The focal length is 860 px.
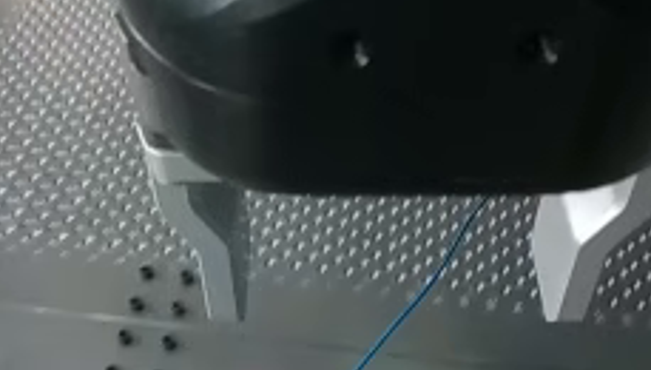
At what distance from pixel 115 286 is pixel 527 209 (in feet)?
1.095

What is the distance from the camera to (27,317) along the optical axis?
599 millimetres

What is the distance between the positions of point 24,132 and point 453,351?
40.6 centimetres

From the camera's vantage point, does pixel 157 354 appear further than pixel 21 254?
No

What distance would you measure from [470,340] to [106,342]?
0.255 meters

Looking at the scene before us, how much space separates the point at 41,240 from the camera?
0.653 m

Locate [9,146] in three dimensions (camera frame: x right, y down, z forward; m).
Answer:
(-0.262, -0.031, 0.728)

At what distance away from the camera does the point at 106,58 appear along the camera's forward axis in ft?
2.703

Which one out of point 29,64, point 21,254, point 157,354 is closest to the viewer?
point 157,354

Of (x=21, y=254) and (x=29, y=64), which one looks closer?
(x=21, y=254)

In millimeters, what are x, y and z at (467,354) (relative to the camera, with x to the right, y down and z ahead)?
(100, 119, 598)

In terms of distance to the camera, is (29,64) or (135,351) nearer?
(135,351)

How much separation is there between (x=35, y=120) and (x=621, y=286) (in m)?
0.501

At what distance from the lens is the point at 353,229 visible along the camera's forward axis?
0.681m

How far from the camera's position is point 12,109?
0.763m

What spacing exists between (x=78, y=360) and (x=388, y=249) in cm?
24.4

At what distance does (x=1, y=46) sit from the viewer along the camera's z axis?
82.6 cm

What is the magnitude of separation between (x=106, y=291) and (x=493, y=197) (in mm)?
320

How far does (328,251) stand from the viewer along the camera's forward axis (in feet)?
2.173

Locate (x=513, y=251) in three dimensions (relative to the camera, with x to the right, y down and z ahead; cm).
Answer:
(14.7, 5.2, 67.4)

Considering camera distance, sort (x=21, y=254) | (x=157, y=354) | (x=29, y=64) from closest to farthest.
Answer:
(x=157, y=354) → (x=21, y=254) → (x=29, y=64)

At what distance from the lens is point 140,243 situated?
2.155ft

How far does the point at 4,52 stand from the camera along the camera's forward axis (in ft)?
2.695
